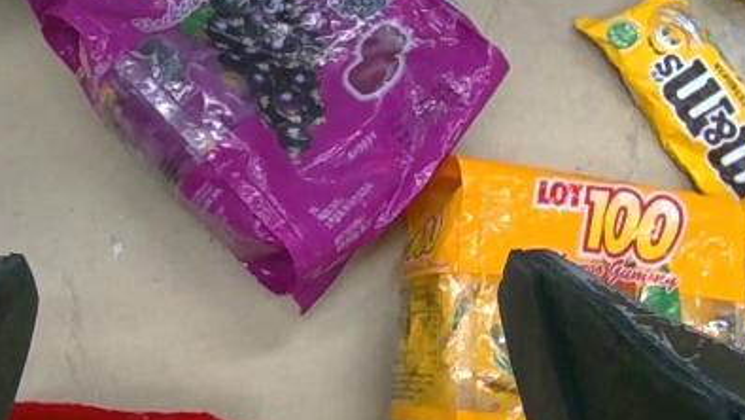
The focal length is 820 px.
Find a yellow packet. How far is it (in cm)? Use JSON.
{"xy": [721, 135], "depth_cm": 40.2}
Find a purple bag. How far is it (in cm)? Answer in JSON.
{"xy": [269, 48], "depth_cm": 33.8}
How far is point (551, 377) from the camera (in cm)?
12.5
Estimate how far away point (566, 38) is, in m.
0.423
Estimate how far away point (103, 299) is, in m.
0.335
